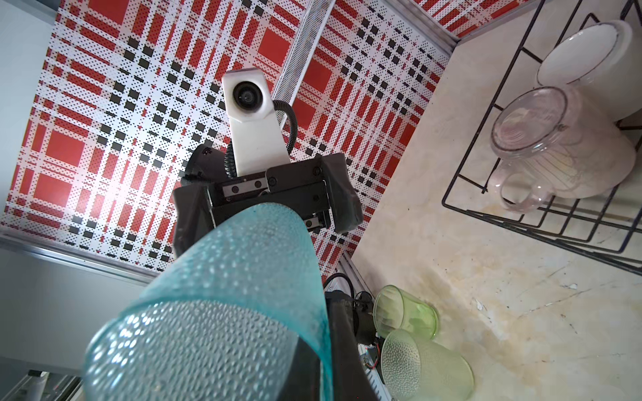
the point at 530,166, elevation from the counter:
10.8 centimeters
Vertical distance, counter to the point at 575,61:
10.8 centimeters
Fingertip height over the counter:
33.6 centimeters
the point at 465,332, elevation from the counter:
0.0 centimeters
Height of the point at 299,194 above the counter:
34.3 centimeters
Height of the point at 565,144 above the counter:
11.7 centimeters
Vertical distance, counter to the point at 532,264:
0.0 centimeters
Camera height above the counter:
38.3 centimeters
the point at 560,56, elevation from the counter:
10.8 centimeters
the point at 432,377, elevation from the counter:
9.3 centimeters
